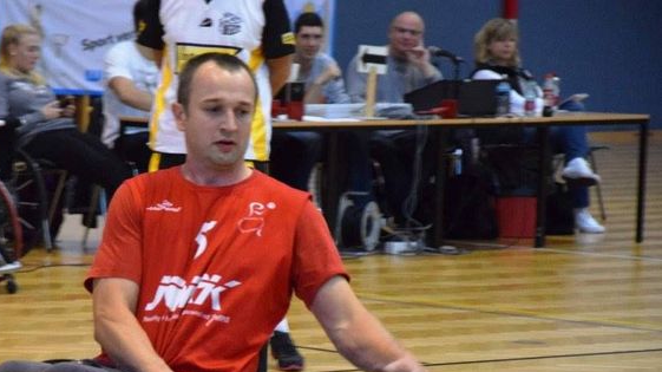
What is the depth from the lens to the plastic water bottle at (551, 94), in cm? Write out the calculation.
Edge pixels: (551, 73), (551, 115)
Physical size across the view ~ 25.6 cm
Size in the image = 115 - 73 = 42 px
Focal length ~ 2600 px
Depth = focal length * physical size / size in the image = 2600 * 25.6 / 42 = 1584.8 cm
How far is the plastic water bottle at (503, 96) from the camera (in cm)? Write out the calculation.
Edge pixels: (502, 80), (503, 116)
Physical size across the view ~ 20.3 cm
Size in the image = sqrt((503 - 502)**2 + (116 - 80)**2) = 36 px
Depth = focal length * physical size / size in the image = 2600 * 20.3 / 36 = 1466.1 cm
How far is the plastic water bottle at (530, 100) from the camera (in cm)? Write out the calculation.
Edge pixels: (530, 87), (530, 116)
Physical size across the view ~ 17.2 cm
Size in the image = 116 - 87 = 29 px
Depth = focal length * physical size / size in the image = 2600 * 17.2 / 29 = 1542.1 cm
